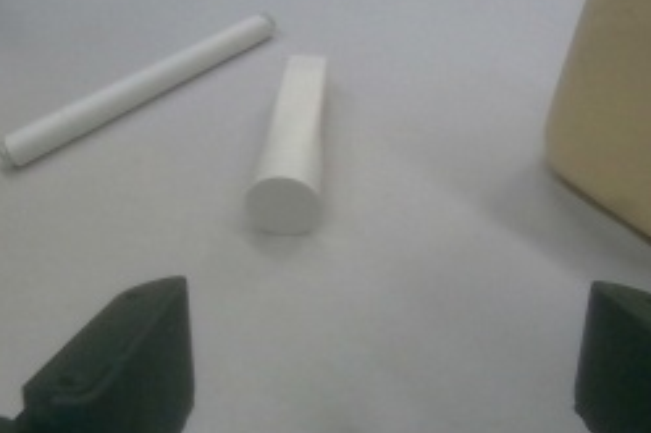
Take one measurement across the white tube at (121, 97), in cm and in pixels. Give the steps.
True size ≈ 14.4 cm
Edge pixels: (4, 156), (271, 22)
Apparent size = √((271 - 4)² + (156 - 22)²) = 299 px
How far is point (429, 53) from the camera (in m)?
0.288
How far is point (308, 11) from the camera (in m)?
0.315
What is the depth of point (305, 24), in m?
0.306
